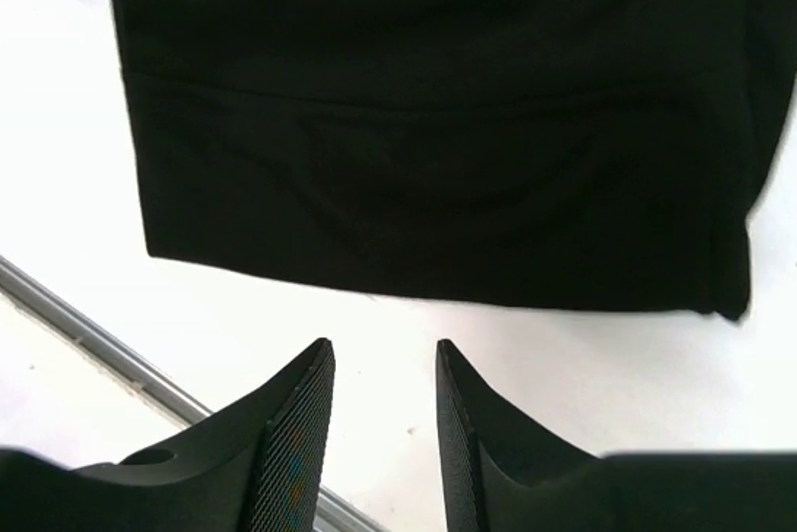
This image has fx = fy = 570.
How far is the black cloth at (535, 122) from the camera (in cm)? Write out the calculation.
Real span ~ 32.0 cm
Edge pixels: (132, 122), (783, 122)
Span in pixels = 783 - 132 = 651 px
Distance = focal length * real span / span in pixels = 570 * 32.0 / 651 = 28.0 cm
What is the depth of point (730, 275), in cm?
25.1
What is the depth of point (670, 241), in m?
0.258
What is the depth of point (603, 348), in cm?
29.5
